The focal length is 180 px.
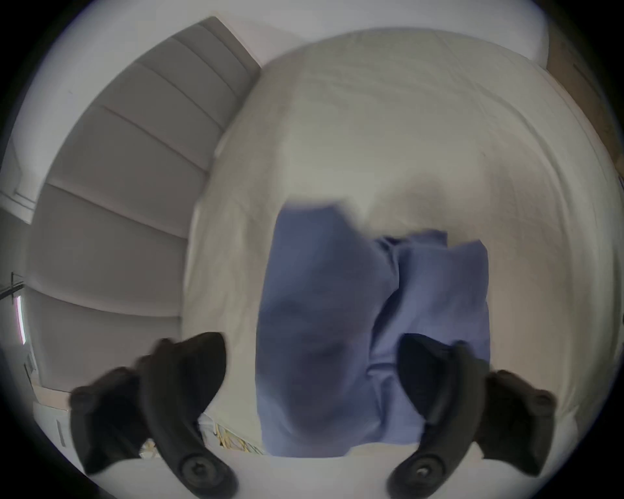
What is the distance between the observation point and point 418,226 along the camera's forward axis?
0.172 metres

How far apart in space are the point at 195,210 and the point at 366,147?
1.168 feet

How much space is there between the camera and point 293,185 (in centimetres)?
24.9

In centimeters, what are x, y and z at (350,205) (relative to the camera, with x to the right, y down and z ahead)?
(4.4, -5.2, 20.8)

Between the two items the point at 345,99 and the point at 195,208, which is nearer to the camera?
the point at 345,99

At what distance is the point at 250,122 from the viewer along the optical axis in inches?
13.99

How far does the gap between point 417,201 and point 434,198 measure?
0.021 meters

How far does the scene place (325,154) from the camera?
0.786ft

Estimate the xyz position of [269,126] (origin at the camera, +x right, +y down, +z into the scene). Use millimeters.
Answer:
(-87, -251, 315)

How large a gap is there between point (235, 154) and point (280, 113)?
0.424 feet

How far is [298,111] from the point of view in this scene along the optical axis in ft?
0.957

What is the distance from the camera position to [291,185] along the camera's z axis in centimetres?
25.1

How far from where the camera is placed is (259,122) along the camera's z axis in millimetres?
337

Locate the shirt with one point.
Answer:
[354,337]

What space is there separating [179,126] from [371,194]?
42.2 cm

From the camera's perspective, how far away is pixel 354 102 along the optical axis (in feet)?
0.804

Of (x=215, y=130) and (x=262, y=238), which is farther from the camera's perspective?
(x=215, y=130)
